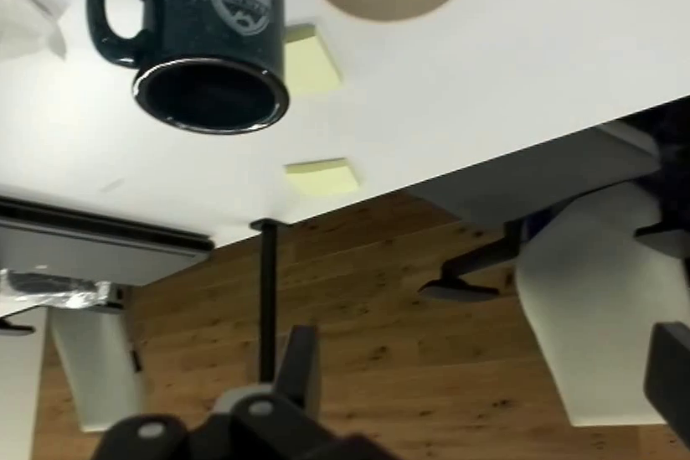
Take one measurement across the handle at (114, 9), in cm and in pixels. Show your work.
Actual size ≈ 4.2 cm
Endpoints: (86, 8), (158, 13)
Size in pixels = √((158 - 86)² + (13 - 8)²) = 72 px
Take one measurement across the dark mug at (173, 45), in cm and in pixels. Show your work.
Actual size ≈ 11.7 cm
Endpoints: (95, 45), (283, 45)
Size in pixels = 283 - 95 = 188 px
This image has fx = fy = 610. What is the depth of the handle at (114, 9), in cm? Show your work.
Depth = focal length × actual size / size in pixels = 610 × 4.2 / 72 = 35.6 cm
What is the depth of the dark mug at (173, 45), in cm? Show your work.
Depth = focal length × actual size / size in pixels = 610 × 11.7 / 188 = 38.0 cm
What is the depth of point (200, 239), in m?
0.99
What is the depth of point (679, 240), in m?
1.35
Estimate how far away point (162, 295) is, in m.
3.11
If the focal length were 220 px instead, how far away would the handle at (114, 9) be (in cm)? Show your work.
Depth = focal length × actual size / size in pixels = 220 × 4.2 / 72 = 12.8 cm
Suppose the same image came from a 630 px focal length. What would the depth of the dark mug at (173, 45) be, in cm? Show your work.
Depth = focal length × actual size / size in pixels = 630 × 11.7 / 188 = 39.2 cm
